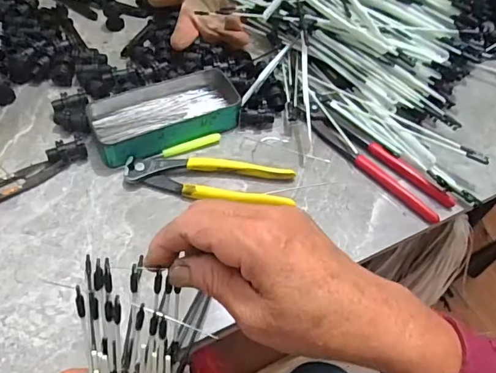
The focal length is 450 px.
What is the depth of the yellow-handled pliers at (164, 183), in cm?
44.0
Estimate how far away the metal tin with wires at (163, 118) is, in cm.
47.5
